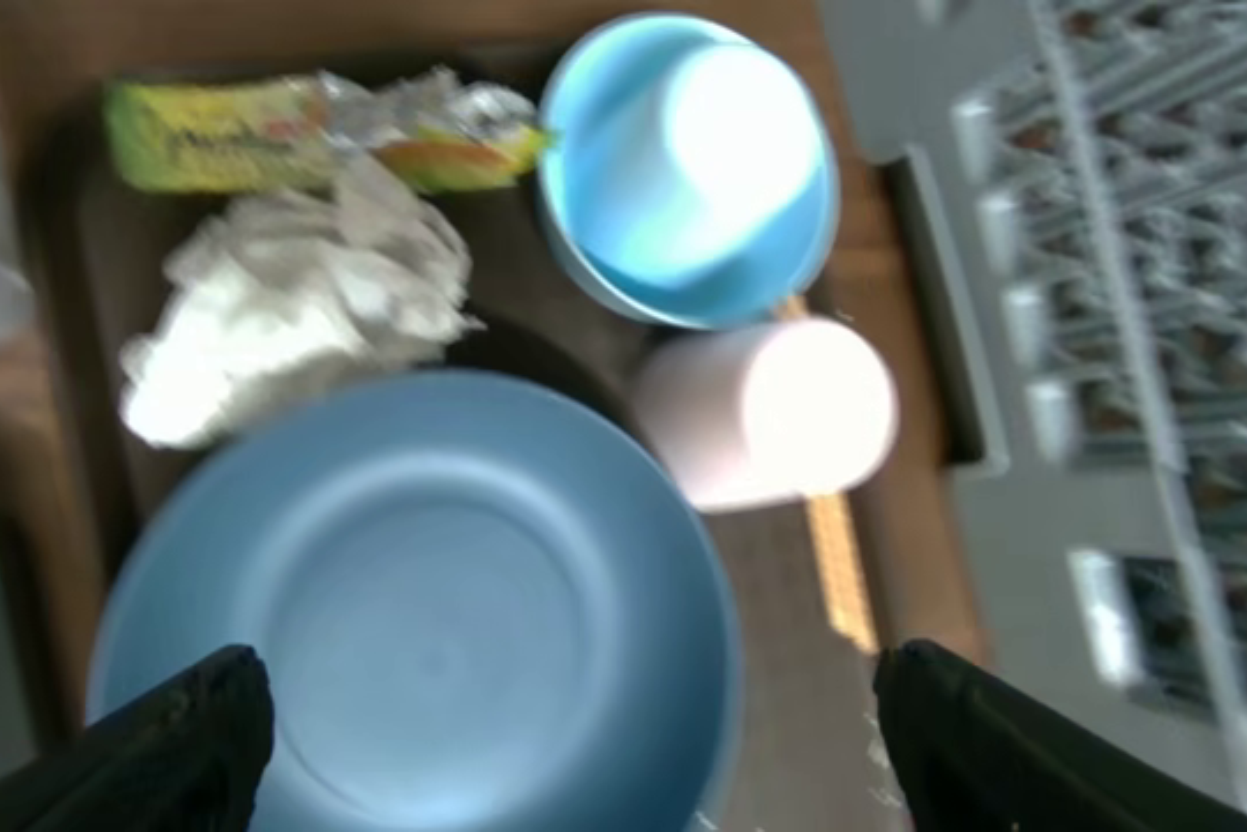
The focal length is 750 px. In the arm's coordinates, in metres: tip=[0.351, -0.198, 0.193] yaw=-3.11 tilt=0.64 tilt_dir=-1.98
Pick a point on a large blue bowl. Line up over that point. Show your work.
Large blue bowl: pixel (419, 625)
Spot straight below the gripper: (409, 563)
Error right in the image ~ 0.004 m
Error up in the image ~ -0.023 m
Image right, in the arm's axes = (cos(yaw), sin(yaw)) = (cos(-3.11), sin(-3.11)) = (-1.000, -0.032)
Image up, in the arm's axes = (-sin(yaw), cos(yaw)) = (0.032, -1.000)
Move = error right * image right + error up * image up = 0.004 * (-1.000, -0.032) + (-0.023) * (0.032, -1.000) = (-0.005, 0.023) m
New position = tip + move = (0.351, -0.198) + (-0.005, 0.023) = (0.346, -0.175) m
Distance to move = sqrt((-0.005)**2 + 0.023**2) = 0.024 m
Lined up before moving (within 0.02 m)? 0.024 >= 0.02, so no
